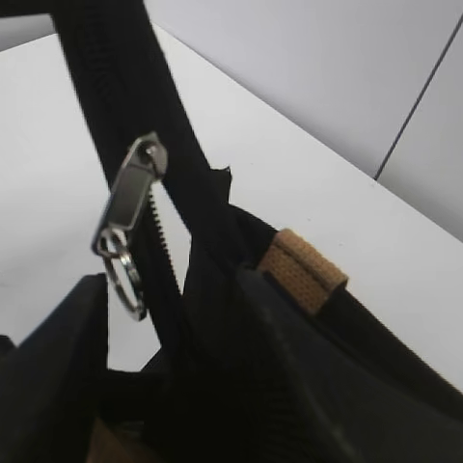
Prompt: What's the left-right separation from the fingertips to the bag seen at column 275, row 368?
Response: 1.8 centimetres to the right

